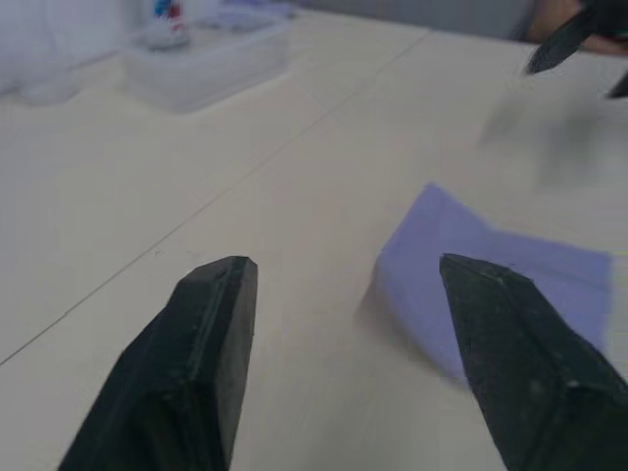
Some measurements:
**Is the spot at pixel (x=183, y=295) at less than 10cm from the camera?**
yep

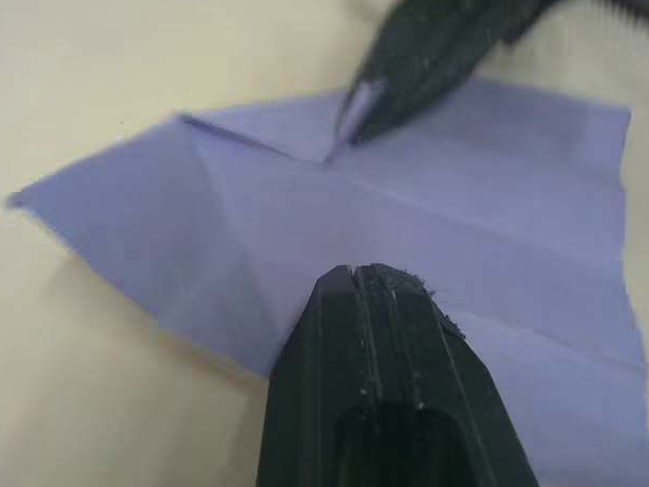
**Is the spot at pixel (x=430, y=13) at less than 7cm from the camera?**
nope

